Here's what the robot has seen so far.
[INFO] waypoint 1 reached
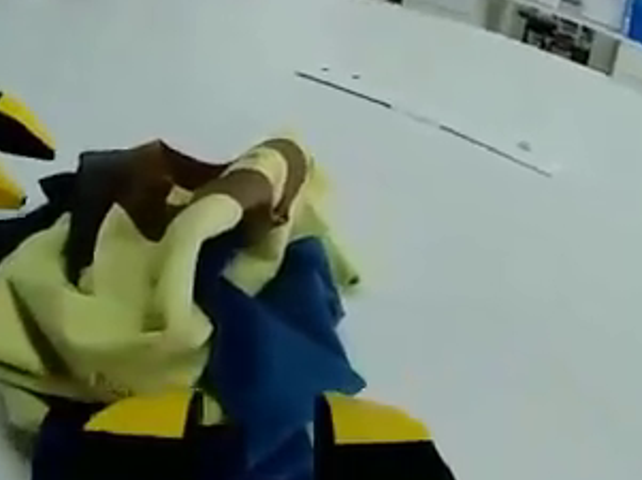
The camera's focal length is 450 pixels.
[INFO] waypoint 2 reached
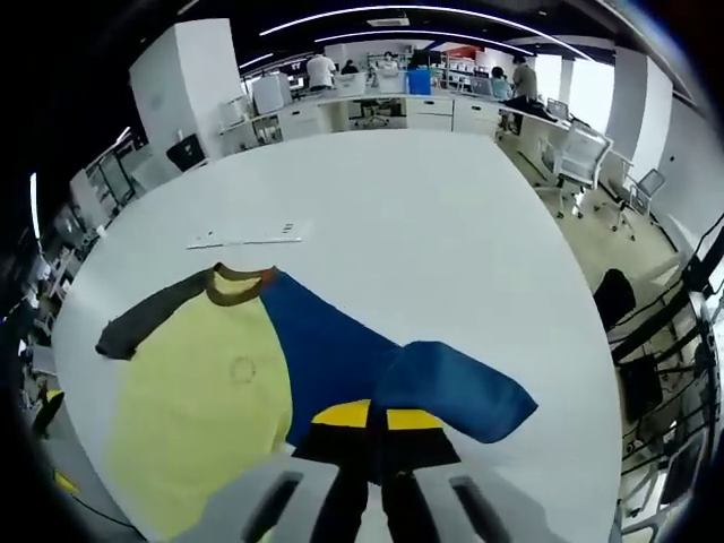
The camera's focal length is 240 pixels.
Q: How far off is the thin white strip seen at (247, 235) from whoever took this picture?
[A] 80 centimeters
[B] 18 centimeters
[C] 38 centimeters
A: C
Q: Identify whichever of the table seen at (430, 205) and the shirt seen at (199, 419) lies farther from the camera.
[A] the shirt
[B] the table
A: B
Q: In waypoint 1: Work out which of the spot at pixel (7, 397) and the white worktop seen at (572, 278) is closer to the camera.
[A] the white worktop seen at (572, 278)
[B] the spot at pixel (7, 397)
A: B
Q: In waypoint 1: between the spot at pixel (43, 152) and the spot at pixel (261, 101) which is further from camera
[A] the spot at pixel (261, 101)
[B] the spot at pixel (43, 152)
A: A
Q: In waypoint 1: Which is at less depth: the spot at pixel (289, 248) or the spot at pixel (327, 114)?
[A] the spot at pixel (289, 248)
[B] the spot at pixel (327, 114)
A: A
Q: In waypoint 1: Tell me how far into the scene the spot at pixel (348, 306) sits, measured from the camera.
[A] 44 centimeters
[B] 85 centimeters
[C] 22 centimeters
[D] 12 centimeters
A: C
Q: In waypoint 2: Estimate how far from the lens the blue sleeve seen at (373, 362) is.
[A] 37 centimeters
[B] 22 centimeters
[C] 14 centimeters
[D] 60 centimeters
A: B
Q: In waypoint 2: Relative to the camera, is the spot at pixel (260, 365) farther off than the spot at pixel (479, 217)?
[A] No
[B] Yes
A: A
